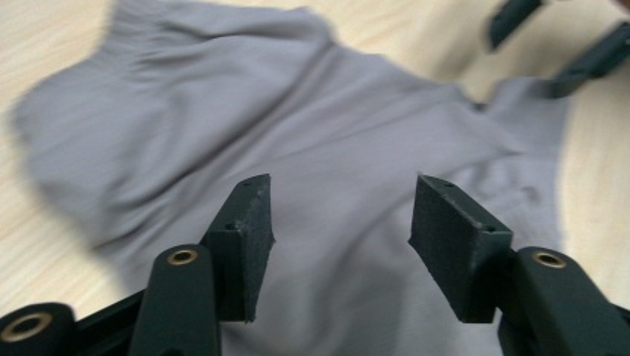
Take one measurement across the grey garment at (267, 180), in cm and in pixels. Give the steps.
Physical size: about 30.3 cm
Endpoints: (26, 170), (556, 193)
Size in pixels = sqrt((556 - 26)^2 + (193 - 170)^2) = 530 px
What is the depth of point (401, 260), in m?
0.161
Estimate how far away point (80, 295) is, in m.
0.143
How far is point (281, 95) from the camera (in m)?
0.201
